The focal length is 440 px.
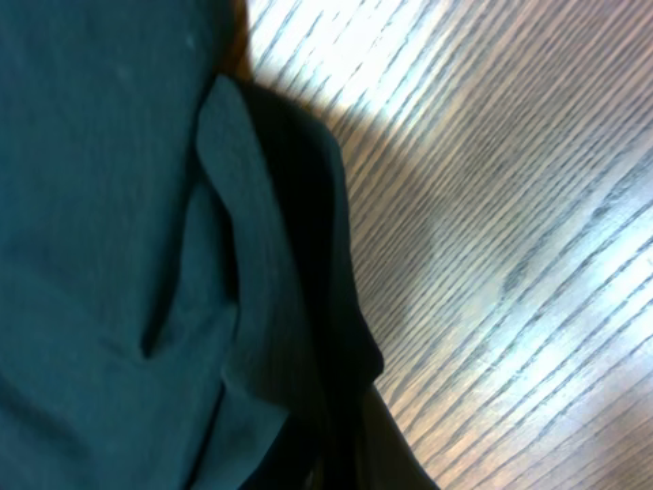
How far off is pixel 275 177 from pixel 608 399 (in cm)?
17.9

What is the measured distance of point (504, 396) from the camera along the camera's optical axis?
20.7 cm

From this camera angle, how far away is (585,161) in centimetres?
16.2

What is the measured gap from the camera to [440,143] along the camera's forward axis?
0.565 feet

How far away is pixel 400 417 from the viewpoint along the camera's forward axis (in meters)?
0.23

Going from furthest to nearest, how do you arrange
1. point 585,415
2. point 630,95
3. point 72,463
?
point 72,463, point 585,415, point 630,95

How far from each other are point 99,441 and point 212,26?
0.24 metres

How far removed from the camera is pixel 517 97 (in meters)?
0.16

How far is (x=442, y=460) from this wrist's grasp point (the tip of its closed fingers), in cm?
16.7

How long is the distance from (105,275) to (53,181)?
0.05 m

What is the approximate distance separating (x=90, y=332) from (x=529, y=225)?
0.22 meters

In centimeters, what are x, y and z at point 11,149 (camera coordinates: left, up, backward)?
(14.8, 4.5, -21.0)

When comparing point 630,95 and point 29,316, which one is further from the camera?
point 29,316

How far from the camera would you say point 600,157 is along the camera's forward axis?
6.32 inches

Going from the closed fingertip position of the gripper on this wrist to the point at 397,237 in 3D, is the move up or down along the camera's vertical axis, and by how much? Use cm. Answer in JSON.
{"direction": "up", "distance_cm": 3.8}

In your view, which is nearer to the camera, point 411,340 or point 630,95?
point 630,95

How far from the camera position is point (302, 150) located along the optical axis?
0.585 feet

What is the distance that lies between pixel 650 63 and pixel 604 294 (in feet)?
0.29

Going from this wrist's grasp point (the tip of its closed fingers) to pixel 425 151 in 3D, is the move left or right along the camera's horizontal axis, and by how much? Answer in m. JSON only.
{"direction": "right", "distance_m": 0.037}

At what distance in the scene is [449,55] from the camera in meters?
0.16

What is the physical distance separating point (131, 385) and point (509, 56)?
242 mm

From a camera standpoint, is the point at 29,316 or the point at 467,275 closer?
the point at 467,275

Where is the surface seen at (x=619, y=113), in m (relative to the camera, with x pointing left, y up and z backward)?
(-0.105, 0.047, -0.154)

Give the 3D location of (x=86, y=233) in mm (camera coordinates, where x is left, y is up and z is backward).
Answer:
(115, 6, -214)

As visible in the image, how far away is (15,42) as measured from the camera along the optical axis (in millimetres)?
192

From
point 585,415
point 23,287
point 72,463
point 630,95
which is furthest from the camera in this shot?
point 72,463

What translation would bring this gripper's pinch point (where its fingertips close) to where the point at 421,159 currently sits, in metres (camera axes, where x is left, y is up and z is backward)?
(-0.036, 0.069, -0.081)
